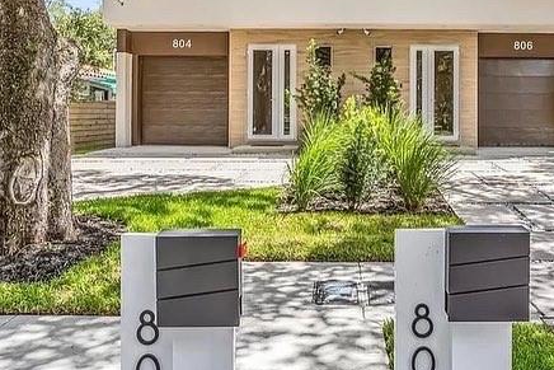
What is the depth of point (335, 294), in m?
4.281
